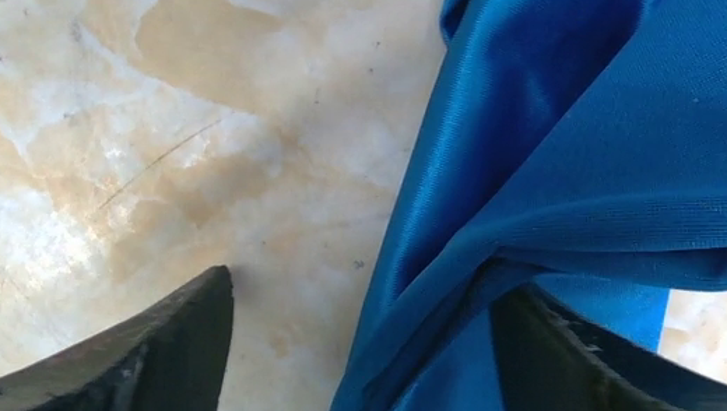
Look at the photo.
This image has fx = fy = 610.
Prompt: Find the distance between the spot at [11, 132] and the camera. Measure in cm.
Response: 14.1

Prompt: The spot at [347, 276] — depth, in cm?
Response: 15.9

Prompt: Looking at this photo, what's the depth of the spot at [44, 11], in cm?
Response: 13.8

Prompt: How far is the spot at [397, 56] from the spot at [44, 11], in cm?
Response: 8.3

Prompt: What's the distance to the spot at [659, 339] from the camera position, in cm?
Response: 17.4

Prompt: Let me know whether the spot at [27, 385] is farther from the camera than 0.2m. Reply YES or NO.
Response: NO

